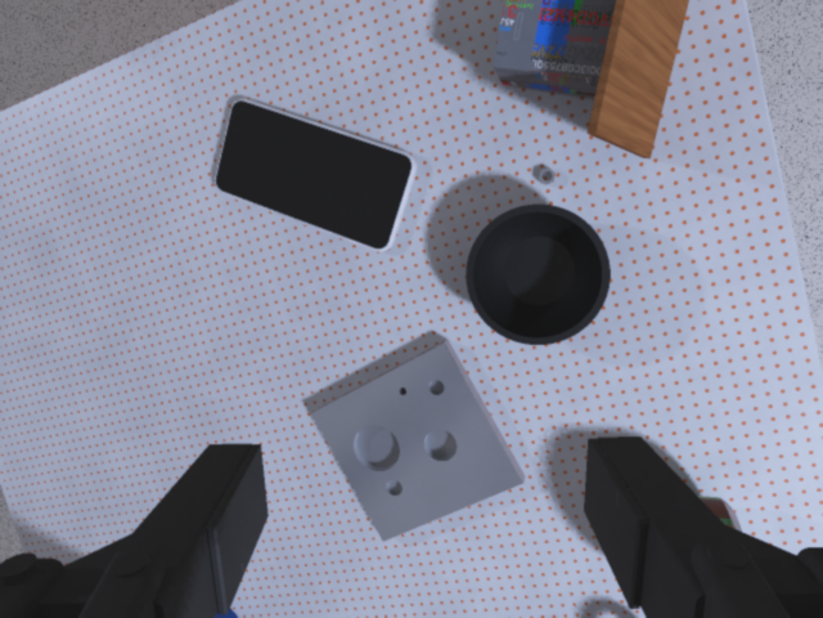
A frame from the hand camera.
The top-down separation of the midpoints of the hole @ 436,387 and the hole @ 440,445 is 4 cm.
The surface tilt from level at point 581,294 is 58 degrees.
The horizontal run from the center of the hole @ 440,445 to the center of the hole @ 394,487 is 5 cm.
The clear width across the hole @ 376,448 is 4 cm.
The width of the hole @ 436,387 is 1 cm.
